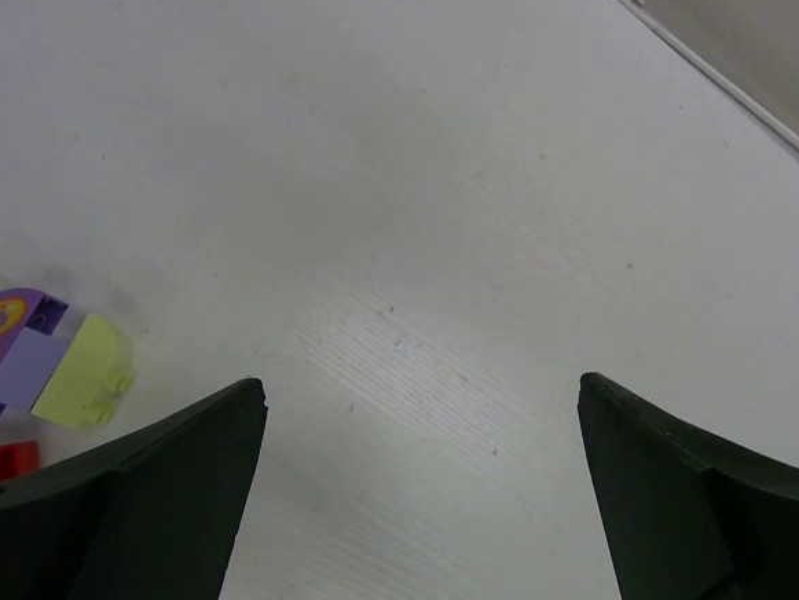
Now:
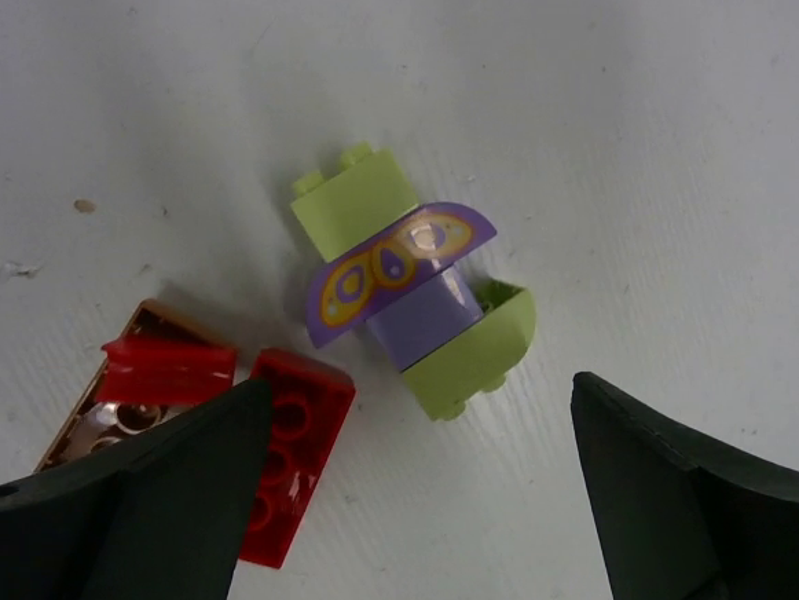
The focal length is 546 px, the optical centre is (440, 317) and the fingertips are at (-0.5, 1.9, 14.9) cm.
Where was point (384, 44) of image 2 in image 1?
out of view
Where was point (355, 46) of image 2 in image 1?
out of view
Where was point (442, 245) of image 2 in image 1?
[5, 322]
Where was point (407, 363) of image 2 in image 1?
[32, 402]
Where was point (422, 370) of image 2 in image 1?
[49, 402]
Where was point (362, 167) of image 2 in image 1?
out of view
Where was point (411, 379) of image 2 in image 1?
[44, 411]
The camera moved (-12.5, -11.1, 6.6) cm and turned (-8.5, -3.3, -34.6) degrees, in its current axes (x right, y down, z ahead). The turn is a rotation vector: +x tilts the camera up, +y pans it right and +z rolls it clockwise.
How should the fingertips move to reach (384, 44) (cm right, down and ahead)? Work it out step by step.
Same point in image 1: out of view, so can't triangulate
Depth ~ 17.4 cm
Right of the camera = (x - centre x) * depth / focal length = (384 - 440) * 17.4 / 546 = -1.8 cm
Down from the camera = (y - centre y) * depth / focal length = (44 - 317) * 17.4 / 546 = -8.7 cm
Offset = (right, down, depth) - fingertips = (-1.8, -8.7, 17.4) - (-0.5, 1.9, 14.9) = (-1.3, -10.6, 2.5) cm
Between the fingers? no
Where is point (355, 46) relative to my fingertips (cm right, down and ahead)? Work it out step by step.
Same point in image 1: out of view, so can't triangulate
Depth ~ 17.2 cm
Right of the camera = (x - centre x) * depth / focal length = (355 - 440) * 17.2 / 546 = -2.7 cm
Down from the camera = (y - centre y) * depth / focal length = (46 - 317) * 17.2 / 546 = -8.5 cm
Offset = (right, down, depth) - fingertips = (-2.7, -8.5, 17.2) - (-0.5, 1.9, 14.9) = (-2.2, -10.4, 2.3) cm
Between the fingers? no
